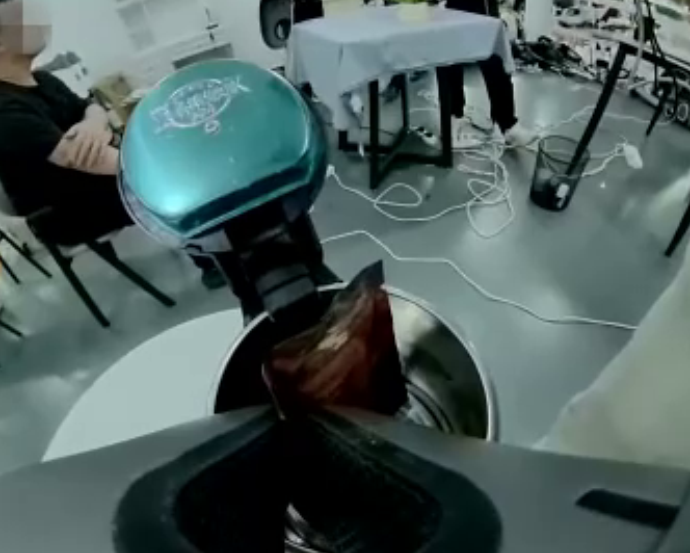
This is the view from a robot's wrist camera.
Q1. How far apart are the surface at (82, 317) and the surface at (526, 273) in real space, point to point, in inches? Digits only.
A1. 82.5

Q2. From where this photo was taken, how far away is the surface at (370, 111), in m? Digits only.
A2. 1.323

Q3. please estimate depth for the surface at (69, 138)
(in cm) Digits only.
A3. 69.6

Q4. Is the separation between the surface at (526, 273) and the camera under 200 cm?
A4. yep

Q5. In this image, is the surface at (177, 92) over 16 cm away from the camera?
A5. nope

